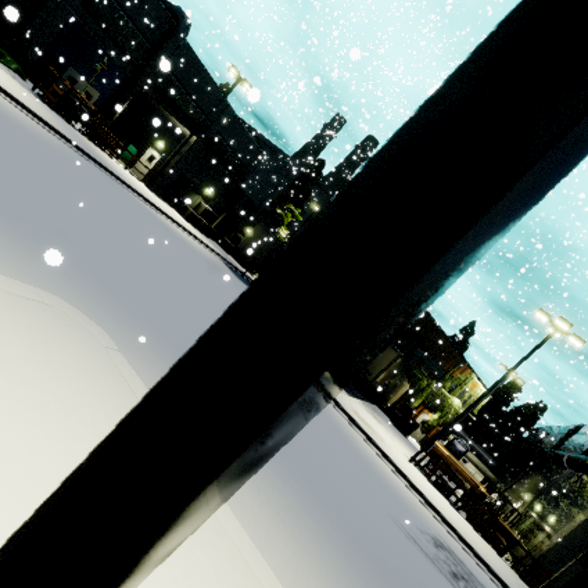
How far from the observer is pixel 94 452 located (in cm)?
68

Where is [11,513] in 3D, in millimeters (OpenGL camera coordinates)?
(-2022, -1571, -2862)

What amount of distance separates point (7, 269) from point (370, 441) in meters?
16.8

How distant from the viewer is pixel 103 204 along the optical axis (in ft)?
52.2

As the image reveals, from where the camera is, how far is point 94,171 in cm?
2072

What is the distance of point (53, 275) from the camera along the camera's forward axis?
7444 mm

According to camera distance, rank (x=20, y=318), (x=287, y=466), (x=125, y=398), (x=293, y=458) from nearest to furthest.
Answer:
(x=20, y=318)
(x=125, y=398)
(x=287, y=466)
(x=293, y=458)

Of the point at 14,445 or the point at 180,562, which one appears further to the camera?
the point at 180,562

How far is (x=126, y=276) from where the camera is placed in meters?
10.9

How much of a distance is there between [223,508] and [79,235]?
8.15 m

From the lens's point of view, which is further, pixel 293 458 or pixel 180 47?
pixel 180 47

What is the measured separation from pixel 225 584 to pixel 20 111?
20280 mm

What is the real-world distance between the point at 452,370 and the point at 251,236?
876 inches

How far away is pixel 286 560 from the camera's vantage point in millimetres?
5952

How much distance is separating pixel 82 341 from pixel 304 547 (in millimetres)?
4604

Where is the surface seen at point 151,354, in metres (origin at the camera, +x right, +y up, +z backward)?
(-2.72, -1.15, -8.10)

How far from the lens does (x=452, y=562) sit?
13.9m

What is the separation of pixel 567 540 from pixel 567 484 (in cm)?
897

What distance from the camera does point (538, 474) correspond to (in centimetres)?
3783

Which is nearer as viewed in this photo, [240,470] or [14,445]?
[240,470]

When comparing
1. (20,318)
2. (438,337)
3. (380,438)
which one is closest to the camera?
(20,318)

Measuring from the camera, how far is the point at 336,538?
315 inches

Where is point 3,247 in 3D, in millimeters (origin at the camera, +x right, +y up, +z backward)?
(-4714, 750, -6772)
